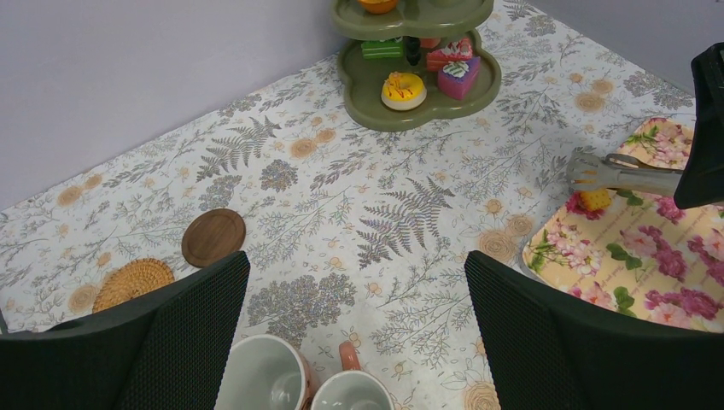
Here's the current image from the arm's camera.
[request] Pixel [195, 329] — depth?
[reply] Close to 99 mm.
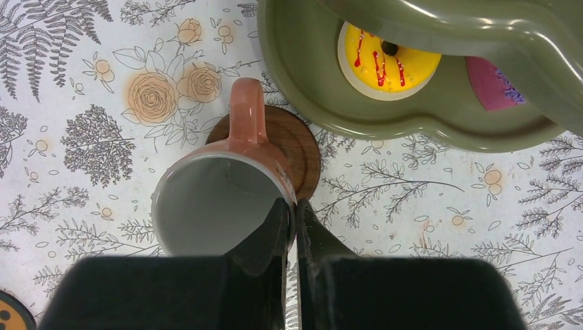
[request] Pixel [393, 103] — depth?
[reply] Close to 211 mm.
